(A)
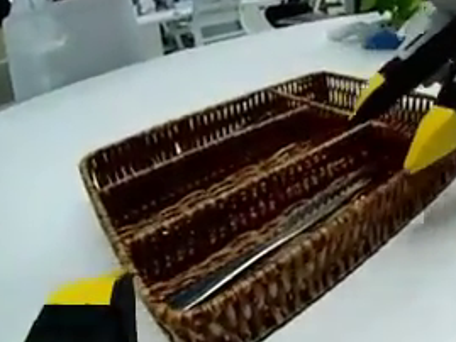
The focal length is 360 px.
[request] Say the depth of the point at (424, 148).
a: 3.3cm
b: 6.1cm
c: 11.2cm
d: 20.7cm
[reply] d
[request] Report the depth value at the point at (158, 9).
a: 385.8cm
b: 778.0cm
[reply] a
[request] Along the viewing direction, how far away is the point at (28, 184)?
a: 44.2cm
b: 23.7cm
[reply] a
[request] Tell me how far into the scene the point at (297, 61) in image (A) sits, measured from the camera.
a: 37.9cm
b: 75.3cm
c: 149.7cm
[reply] b
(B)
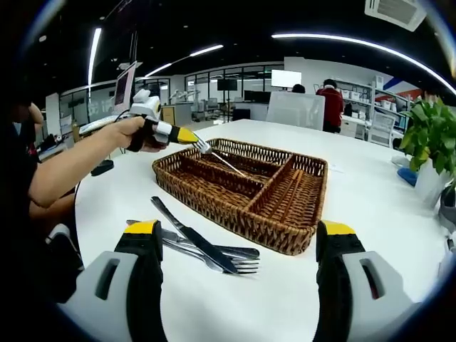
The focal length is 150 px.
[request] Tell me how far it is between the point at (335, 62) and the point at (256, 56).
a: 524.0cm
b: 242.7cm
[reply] b
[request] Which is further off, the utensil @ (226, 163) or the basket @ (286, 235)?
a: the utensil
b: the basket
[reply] a
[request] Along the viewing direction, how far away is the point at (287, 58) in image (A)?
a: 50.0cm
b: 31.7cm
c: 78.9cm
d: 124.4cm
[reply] c
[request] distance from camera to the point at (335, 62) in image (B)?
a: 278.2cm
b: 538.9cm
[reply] a
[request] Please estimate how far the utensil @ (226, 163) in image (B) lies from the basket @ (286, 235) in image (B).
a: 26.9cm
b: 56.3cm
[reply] a
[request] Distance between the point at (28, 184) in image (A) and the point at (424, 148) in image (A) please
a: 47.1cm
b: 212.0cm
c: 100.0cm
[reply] a
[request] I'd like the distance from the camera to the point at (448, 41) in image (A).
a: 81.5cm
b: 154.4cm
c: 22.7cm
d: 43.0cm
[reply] c
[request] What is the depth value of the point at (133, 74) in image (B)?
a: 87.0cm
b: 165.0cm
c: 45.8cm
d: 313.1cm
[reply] c
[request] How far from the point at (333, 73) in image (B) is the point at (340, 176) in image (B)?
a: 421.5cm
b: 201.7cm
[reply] a
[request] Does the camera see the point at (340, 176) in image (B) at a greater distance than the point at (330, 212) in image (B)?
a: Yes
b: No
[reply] a
